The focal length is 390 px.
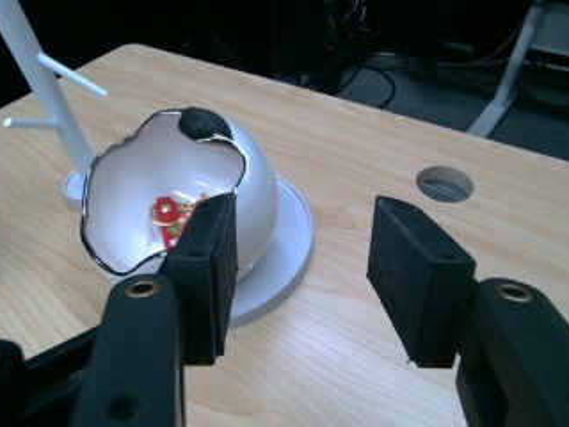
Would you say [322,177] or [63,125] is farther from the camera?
[322,177]

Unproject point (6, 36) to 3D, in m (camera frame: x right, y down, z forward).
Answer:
(-0.197, -0.125, 0.266)

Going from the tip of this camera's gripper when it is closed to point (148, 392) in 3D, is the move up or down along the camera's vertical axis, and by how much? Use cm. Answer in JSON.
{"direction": "down", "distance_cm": 1.6}

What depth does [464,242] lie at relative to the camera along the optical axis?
1.014 ft

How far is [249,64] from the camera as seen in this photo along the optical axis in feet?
5.54

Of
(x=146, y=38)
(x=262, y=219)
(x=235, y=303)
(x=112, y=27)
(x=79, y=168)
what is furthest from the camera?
(x=146, y=38)

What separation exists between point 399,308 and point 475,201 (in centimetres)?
28.8

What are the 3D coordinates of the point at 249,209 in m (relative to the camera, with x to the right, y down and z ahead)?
(-0.020, -0.003, 0.220)

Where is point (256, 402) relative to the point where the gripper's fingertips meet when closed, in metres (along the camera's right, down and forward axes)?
(-0.022, 0.110, 0.124)

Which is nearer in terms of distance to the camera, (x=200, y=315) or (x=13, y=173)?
(x=200, y=315)

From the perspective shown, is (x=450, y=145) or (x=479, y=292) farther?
(x=450, y=145)

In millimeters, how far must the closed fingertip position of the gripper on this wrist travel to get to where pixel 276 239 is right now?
192

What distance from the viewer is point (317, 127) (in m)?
0.43

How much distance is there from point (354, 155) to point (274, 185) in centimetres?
16.7

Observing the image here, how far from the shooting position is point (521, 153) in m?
0.38

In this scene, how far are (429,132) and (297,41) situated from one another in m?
1.32

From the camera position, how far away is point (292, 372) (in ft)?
0.81

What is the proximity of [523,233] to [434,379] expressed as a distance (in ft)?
0.49

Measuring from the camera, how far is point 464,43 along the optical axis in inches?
70.60

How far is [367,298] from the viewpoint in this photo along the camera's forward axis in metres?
0.28

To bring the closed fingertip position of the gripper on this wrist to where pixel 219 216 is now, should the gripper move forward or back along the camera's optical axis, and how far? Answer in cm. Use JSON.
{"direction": "back", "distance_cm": 2.0}

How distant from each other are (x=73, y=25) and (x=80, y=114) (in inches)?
27.89

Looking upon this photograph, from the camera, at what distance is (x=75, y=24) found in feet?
3.31

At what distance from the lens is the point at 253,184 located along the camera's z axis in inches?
8.83

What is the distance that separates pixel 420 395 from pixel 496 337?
200 millimetres

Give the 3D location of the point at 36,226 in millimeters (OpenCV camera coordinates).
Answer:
(-232, 12, 353)

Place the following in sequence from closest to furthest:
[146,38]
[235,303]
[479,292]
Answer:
1. [479,292]
2. [235,303]
3. [146,38]
